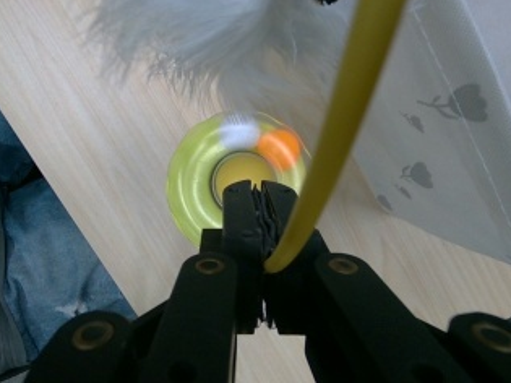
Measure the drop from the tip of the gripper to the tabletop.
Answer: 23.5cm
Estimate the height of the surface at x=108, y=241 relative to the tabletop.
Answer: 0.0cm
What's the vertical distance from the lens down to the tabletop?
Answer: 34.6cm
